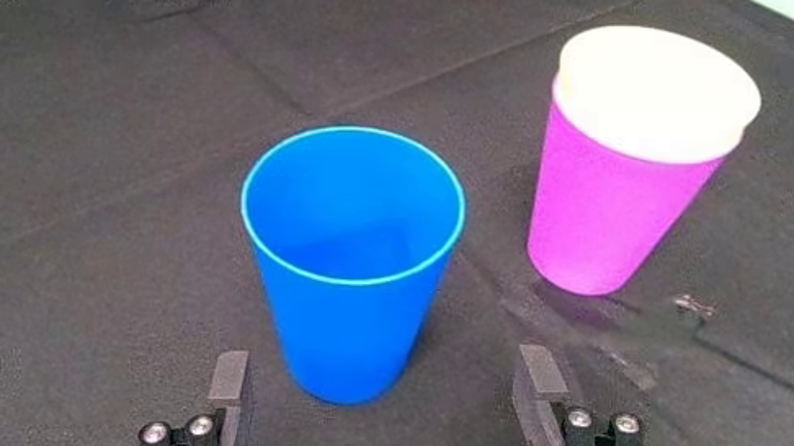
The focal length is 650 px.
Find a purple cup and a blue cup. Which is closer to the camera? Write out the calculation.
Purple cup: pixel (651, 107), depth ≈ 20.8 cm
Blue cup: pixel (353, 209), depth ≈ 23.0 cm
Depths: 20.8 < 23.0
Closer to the camera: purple cup
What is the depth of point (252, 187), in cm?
19.0
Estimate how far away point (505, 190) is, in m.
0.310
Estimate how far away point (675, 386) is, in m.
0.236
